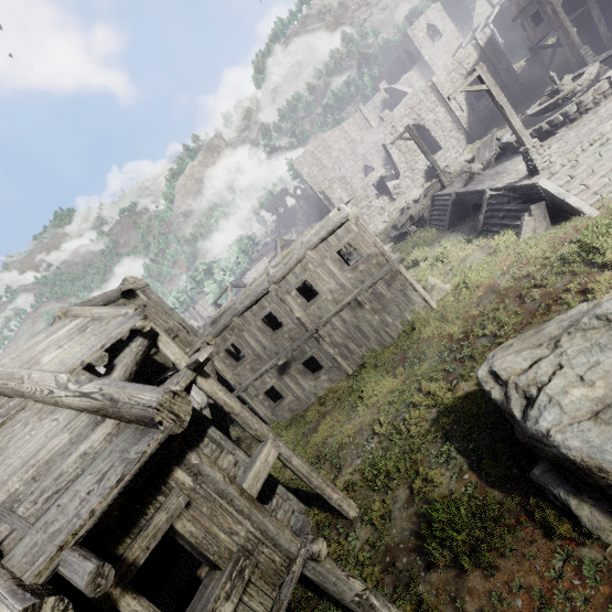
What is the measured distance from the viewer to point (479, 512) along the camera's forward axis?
22.7ft

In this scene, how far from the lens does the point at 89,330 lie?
7569 millimetres

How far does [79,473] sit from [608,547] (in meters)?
7.54

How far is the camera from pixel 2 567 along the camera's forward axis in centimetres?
300

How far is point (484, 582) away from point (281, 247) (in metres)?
29.2

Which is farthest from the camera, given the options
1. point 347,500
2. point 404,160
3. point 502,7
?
point 502,7

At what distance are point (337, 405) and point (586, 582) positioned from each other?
9685mm

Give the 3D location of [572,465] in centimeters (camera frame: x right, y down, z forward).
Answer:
(415, 251, 559)

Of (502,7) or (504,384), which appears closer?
(504,384)

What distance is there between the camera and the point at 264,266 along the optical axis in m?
66.8

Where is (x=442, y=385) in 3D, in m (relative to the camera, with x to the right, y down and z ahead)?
(4.10, 2.42, 10.75)

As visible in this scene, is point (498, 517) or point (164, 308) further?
point (164, 308)

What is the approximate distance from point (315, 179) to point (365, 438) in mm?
52437

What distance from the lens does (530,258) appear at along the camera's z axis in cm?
1338

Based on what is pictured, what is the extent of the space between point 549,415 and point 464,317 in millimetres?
7679

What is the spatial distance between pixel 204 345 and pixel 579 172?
1492cm

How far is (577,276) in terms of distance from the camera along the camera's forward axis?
10851mm

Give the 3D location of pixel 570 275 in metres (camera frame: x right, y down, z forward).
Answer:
(7.95, -0.90, 11.10)

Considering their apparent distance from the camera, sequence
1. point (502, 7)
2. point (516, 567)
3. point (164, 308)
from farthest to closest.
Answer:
point (502, 7) > point (164, 308) > point (516, 567)

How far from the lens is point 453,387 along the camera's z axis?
1042 cm

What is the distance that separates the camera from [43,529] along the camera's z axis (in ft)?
10.7

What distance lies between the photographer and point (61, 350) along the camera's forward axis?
23.2 feet

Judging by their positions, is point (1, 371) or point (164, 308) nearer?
point (1, 371)
